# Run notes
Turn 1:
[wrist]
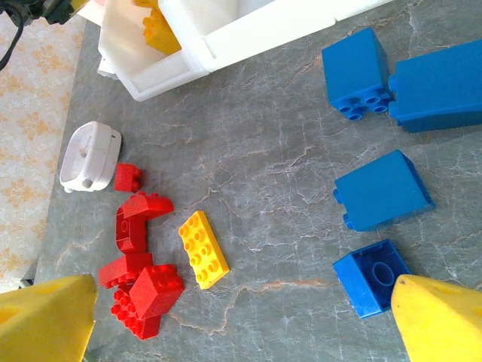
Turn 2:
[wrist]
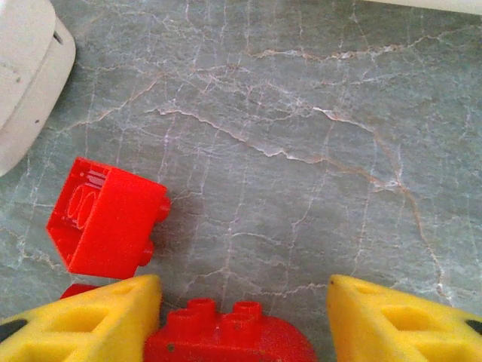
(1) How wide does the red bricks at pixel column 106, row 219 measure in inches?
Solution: 1.2
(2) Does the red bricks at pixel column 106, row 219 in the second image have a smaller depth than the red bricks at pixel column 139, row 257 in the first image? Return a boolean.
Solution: True
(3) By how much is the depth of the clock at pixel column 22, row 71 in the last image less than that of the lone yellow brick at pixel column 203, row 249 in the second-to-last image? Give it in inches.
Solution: 6.0
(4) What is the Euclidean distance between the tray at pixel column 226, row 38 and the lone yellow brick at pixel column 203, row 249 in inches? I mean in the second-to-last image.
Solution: 7.1
